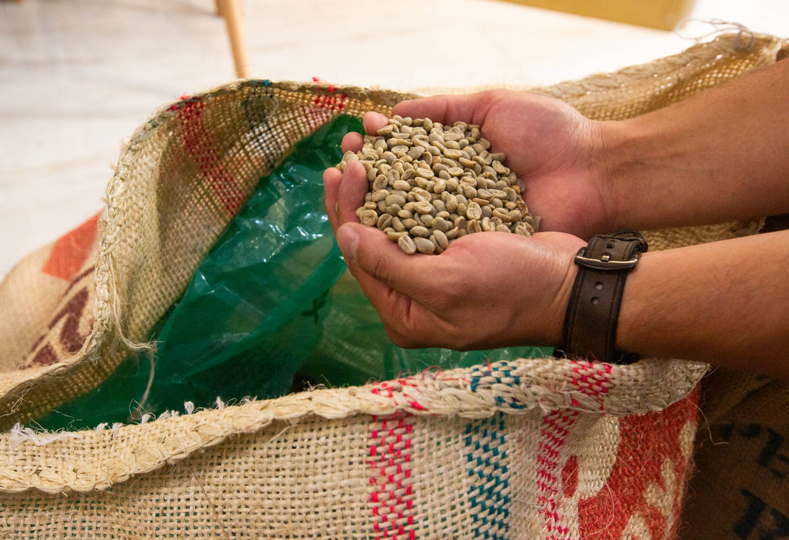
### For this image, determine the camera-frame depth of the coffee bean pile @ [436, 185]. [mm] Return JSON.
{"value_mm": 569}

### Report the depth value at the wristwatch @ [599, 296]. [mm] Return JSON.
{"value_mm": 483}

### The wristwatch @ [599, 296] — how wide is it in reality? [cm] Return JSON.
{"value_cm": 2.9}

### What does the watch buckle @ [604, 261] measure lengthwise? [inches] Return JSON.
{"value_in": 1.4}

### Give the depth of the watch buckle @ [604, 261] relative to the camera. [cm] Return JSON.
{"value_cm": 49.3}

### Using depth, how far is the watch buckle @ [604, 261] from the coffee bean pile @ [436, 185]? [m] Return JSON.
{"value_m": 0.134}

